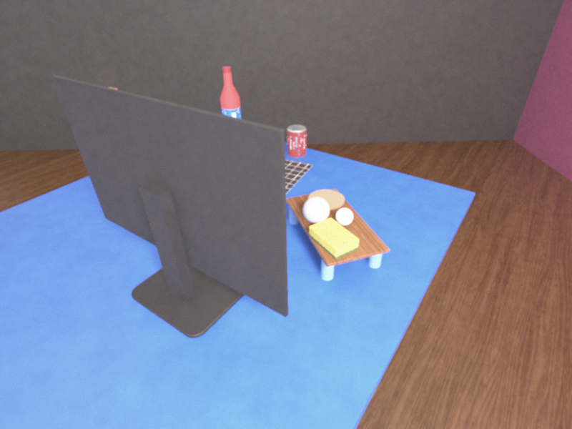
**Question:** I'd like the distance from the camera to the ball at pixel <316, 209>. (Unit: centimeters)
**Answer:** 84.4 cm

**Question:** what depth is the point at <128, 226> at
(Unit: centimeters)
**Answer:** 79.9 cm

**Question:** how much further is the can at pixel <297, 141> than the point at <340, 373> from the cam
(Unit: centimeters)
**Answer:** 69.2 cm

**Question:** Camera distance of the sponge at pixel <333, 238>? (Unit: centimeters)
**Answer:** 78.9 cm

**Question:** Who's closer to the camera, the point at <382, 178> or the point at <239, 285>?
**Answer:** the point at <239, 285>

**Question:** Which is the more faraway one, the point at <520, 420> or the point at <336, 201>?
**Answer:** the point at <520, 420>

